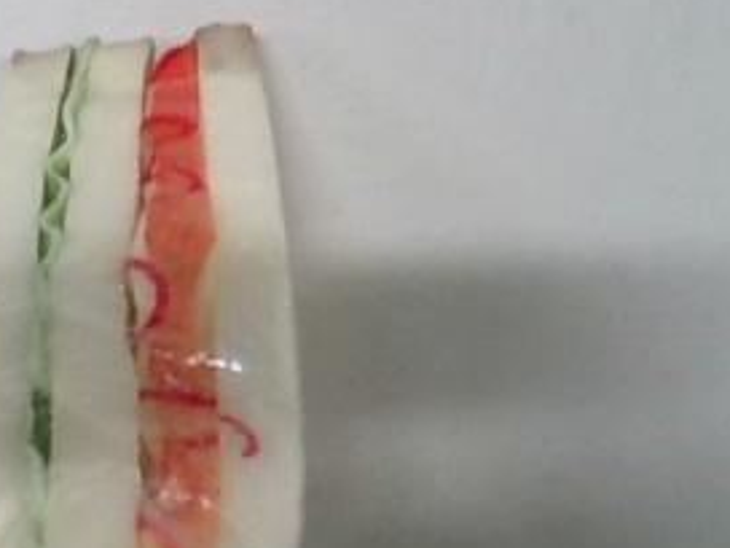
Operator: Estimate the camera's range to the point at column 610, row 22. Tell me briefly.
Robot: 21.2 centimetres.
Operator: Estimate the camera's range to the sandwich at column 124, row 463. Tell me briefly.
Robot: 13.1 centimetres.
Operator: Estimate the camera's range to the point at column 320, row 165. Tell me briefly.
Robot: 20.7 centimetres.
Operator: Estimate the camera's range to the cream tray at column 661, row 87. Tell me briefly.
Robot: 21.6 centimetres.
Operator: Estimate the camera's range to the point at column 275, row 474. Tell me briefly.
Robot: 13.4 centimetres.
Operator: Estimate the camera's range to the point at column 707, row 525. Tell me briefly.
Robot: 23.1 centimetres.
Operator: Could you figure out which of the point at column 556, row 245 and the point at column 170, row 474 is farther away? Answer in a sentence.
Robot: The point at column 556, row 245 sits farther back.
